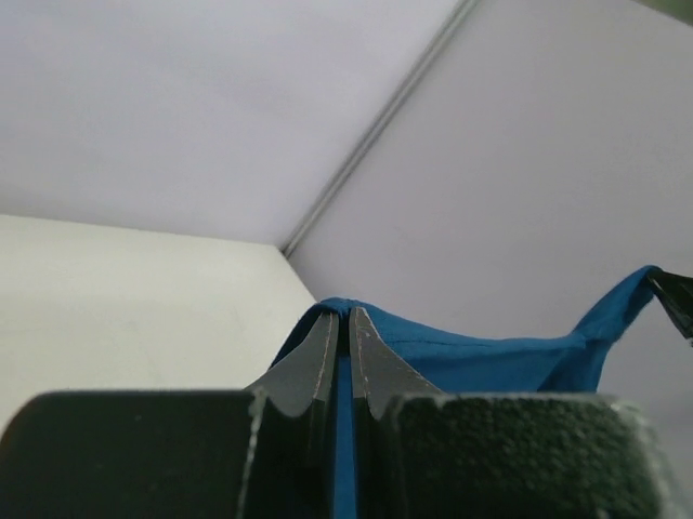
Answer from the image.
Would the surface at 523,80 be farther from the viewpoint than the surface at 191,334? Yep.
At what distance from the camera does the surface at 544,267 appear? Measure in cm. 87.6
Find the distance between the surface at 14,321 and the camera. Measure in cm. 57.9
For my depth test, please say which of the surface at 121,353 and the surface at 420,94 is the farther object. surface at 420,94
